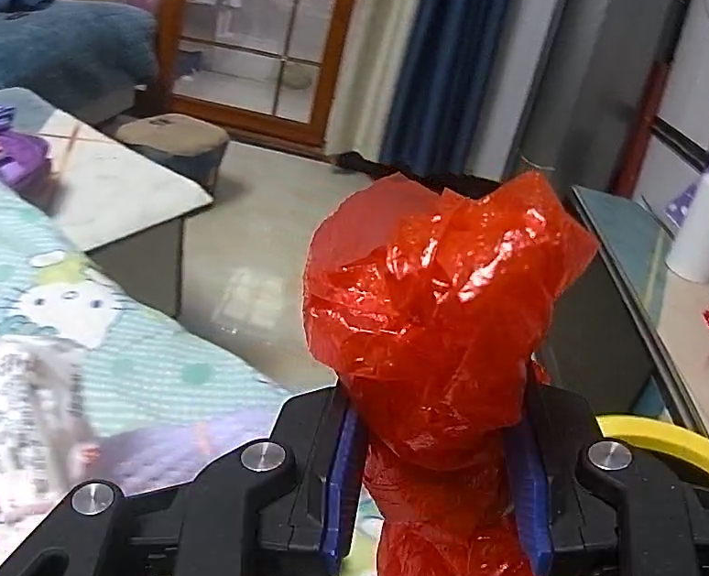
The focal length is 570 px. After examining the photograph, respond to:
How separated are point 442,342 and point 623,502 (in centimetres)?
3.7

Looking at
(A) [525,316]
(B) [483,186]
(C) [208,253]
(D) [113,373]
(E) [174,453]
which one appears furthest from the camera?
(B) [483,186]

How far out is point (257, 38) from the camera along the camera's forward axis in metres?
2.228

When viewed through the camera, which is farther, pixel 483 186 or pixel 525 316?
pixel 483 186

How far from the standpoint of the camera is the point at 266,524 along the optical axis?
73mm

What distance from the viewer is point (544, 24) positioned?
1828 mm

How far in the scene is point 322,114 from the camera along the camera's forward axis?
227.2cm

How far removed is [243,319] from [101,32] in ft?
3.961

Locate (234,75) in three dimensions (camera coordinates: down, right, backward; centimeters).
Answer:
(-91.9, -55.2, -233.4)

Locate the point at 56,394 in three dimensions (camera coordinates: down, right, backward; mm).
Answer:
(45, -119, -200)

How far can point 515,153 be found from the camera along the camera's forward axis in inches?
70.52

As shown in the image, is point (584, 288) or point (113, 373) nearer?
point (113, 373)

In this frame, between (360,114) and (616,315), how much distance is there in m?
1.410

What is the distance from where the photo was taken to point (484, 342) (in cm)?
8.5

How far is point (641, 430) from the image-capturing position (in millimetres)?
442

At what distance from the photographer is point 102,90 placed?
5.991 feet

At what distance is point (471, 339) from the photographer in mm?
85

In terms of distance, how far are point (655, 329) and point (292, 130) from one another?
181.8 cm

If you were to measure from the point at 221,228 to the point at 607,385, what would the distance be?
3.837 ft

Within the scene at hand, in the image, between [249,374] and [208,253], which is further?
[208,253]

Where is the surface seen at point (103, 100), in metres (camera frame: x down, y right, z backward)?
(-0.659, -0.953, -1.867)

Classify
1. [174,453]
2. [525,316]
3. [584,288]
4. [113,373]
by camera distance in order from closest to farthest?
1. [525,316]
2. [174,453]
3. [113,373]
4. [584,288]

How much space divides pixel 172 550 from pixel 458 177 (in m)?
2.190
